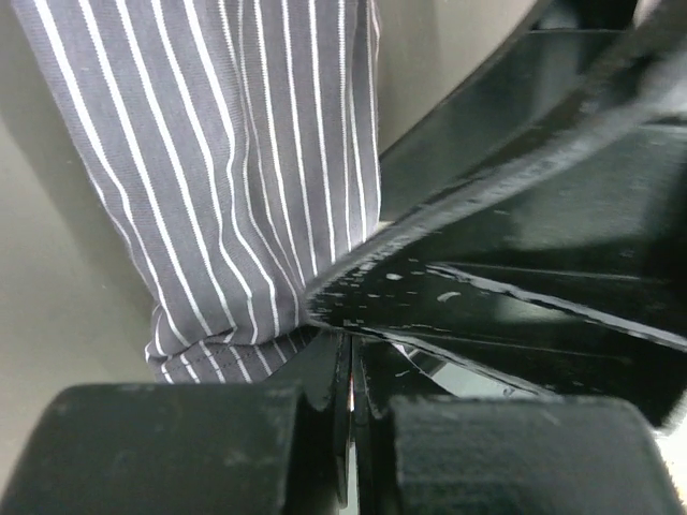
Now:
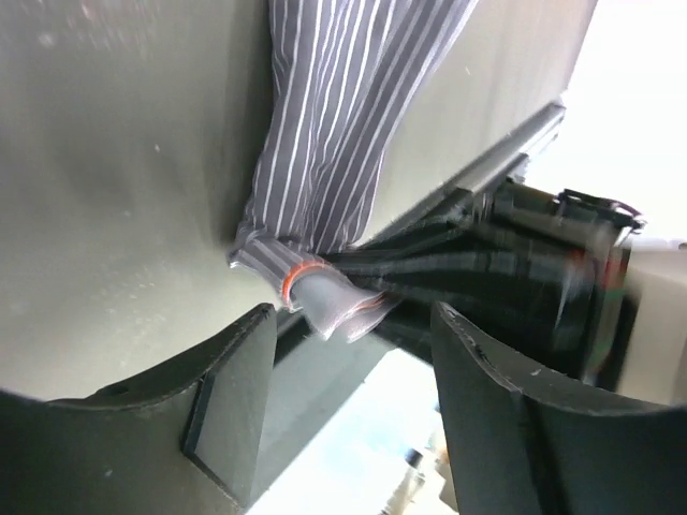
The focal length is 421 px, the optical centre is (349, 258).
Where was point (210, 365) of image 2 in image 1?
on the gripper
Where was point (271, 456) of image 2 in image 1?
out of view
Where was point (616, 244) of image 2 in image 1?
moved
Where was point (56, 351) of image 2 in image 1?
out of view
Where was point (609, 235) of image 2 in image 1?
moved
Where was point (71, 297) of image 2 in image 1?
out of view
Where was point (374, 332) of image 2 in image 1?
moved
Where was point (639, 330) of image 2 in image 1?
out of view
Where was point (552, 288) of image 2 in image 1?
moved
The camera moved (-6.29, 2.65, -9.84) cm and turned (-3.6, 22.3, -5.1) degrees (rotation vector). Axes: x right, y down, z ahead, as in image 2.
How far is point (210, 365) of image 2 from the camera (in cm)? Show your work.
Same point in image 1: it moves with the camera, so can't triangulate
Estimated depth: about 8.9 cm
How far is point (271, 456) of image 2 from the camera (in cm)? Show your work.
Same point in image 1: out of view, so can't triangulate
Estimated depth: about 28.6 cm
